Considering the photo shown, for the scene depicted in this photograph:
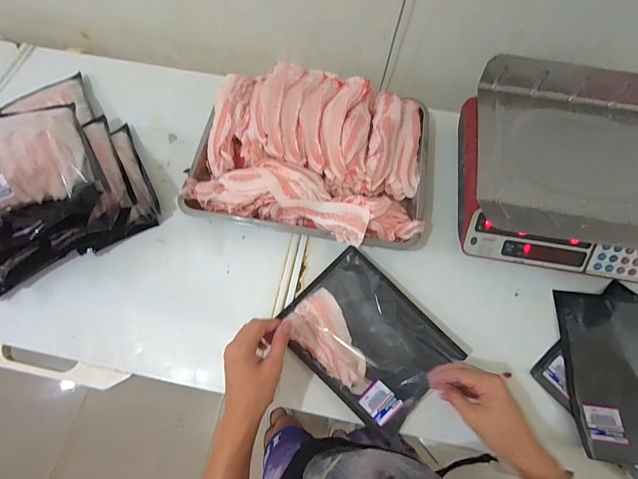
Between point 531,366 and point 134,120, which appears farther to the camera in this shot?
point 134,120

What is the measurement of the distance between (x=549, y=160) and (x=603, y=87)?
6.10 inches

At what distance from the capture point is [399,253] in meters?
0.596

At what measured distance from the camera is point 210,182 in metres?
0.594

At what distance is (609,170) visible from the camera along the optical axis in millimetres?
549

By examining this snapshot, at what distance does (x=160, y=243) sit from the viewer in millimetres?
585

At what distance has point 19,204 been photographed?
0.468 meters

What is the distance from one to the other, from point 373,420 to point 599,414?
342 mm

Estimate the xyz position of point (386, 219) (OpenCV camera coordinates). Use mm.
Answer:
(118, -35, 557)

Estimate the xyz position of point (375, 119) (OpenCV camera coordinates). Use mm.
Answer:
(108, -228, 607)

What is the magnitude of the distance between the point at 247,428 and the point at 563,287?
1.831 feet

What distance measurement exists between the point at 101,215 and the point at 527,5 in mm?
839

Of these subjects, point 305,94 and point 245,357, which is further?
point 305,94

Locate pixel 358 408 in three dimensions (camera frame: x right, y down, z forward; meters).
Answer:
(0.060, 0.258, 0.488)

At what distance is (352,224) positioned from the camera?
0.550m

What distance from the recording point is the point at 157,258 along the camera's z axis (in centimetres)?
57.6

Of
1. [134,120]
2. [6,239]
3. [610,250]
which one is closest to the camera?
[6,239]

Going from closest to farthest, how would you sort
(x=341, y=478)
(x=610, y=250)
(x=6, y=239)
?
(x=341, y=478), (x=6, y=239), (x=610, y=250)

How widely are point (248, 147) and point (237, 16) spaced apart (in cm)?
30.7

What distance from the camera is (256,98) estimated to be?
1.879 feet

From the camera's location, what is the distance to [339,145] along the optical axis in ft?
1.908

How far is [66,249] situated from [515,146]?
0.798 meters
